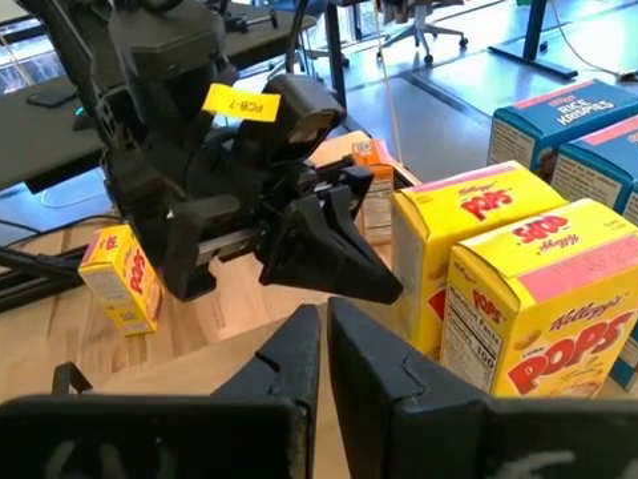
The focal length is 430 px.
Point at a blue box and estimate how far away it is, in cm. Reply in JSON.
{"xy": [553, 119], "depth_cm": 25.4}
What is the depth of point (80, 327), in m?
0.572
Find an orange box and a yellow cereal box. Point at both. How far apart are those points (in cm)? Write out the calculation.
Orange box: pixel (372, 157), depth ≈ 53.7 cm
Yellow cereal box: pixel (116, 270), depth ≈ 47.5 cm
Offset across the image ≈ 32.6 cm
Depth offset = 53.7 - 47.5 = 6.2 cm
Total distance = √(offset across the image² + depth offset²) = √(32.6² + 6.2²) = 33.2 cm
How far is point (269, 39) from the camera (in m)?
1.022
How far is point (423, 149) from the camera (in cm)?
247.1
